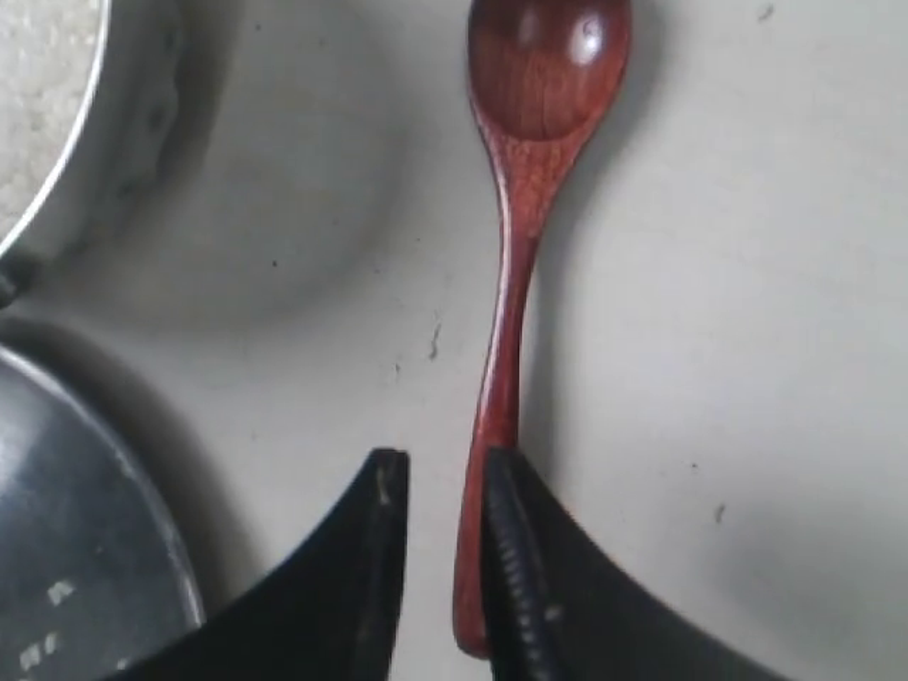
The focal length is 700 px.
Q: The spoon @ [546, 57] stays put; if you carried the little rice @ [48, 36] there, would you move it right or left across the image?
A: right
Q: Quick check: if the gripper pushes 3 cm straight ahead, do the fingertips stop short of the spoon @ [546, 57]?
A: yes
